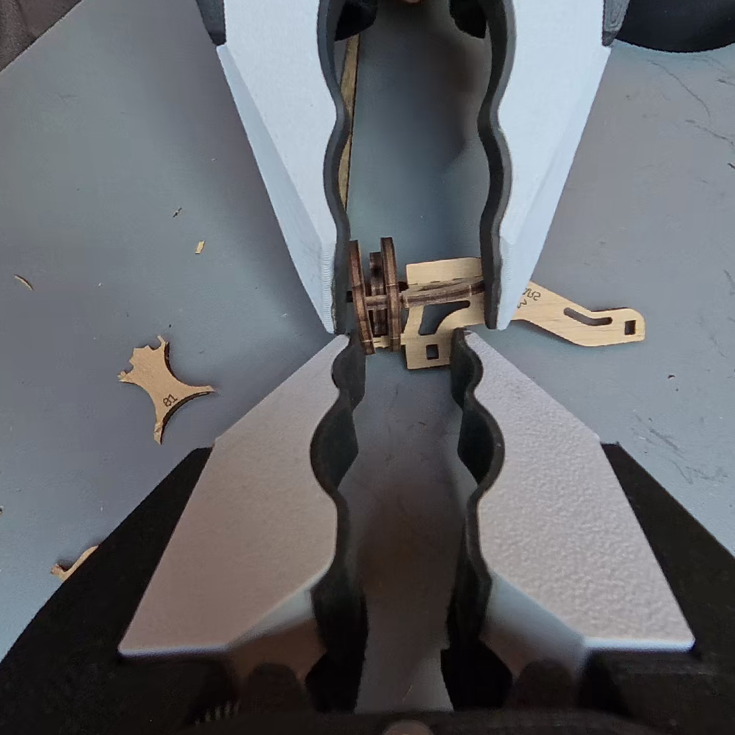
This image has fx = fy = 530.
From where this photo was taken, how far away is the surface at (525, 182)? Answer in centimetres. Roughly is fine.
about 12 cm
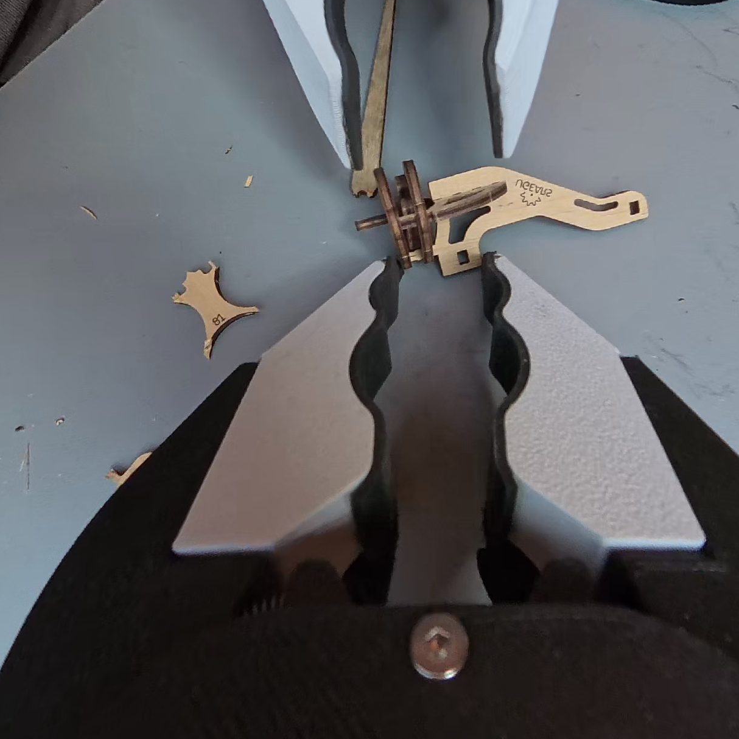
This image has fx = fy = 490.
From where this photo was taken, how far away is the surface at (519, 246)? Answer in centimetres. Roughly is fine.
about 15 cm
